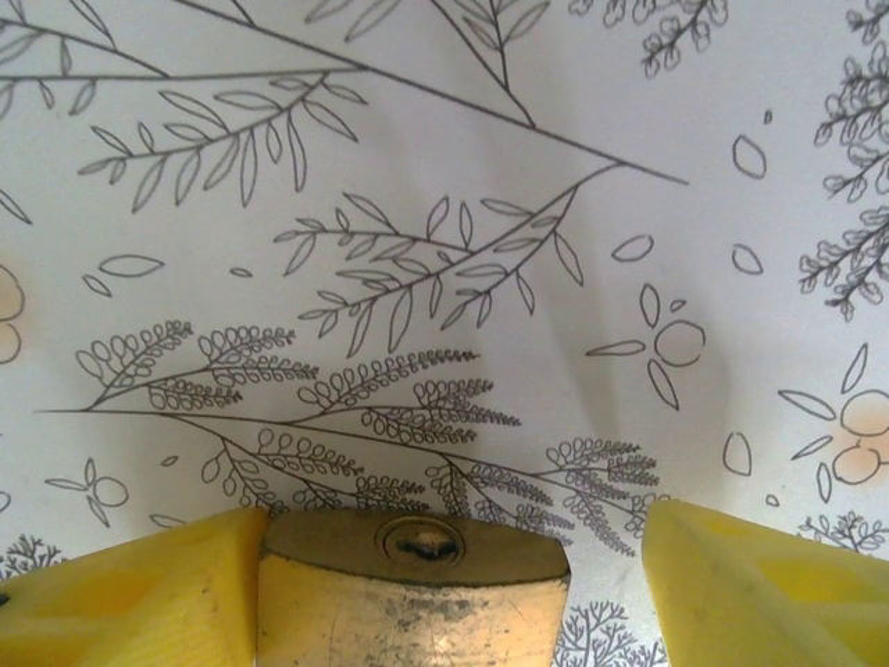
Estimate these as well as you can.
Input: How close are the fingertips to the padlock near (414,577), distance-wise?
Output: Approx. 1.9cm.
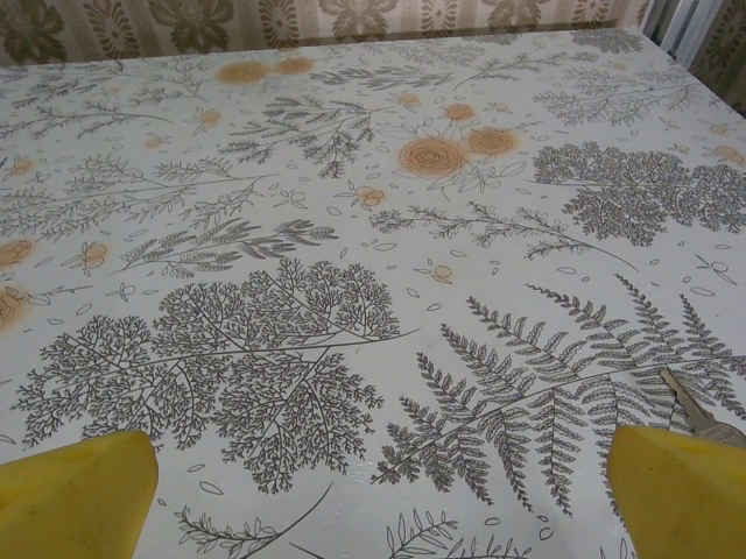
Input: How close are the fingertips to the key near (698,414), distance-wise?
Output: Approx. 14.2cm.
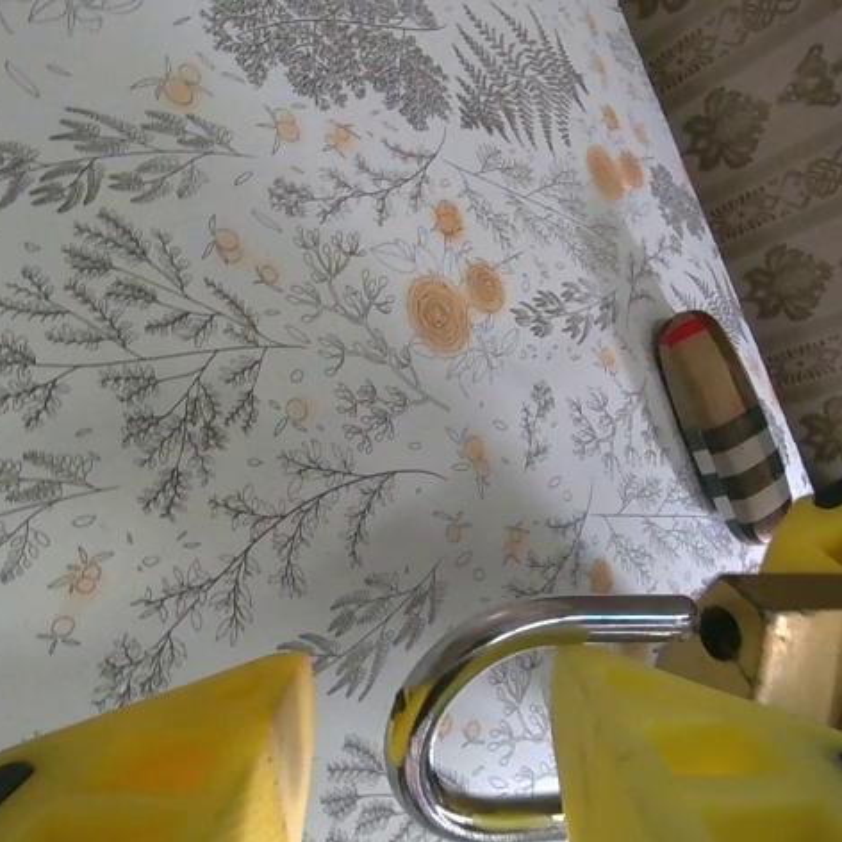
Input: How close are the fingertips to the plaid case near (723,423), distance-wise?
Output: Approx. 39.3cm.
